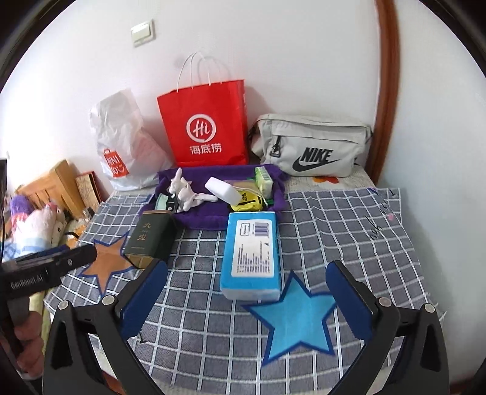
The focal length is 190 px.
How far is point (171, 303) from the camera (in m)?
0.286
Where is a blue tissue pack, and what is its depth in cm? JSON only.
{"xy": [250, 276], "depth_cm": 26.4}
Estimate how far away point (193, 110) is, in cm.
43.9
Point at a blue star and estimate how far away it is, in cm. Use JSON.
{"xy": [294, 320], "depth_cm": 25.1}
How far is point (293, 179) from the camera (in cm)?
53.3
